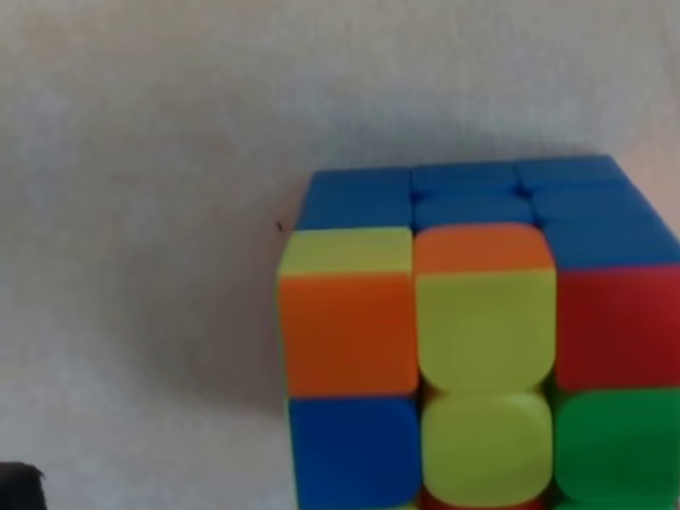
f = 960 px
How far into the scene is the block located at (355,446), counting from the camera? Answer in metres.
Approximately 0.130m.
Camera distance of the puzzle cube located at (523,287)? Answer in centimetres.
Approximately 12.1cm.
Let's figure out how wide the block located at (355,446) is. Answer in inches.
I'd put it at 0.7in.
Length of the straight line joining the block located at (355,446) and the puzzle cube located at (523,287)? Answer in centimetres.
Around 3.2cm.
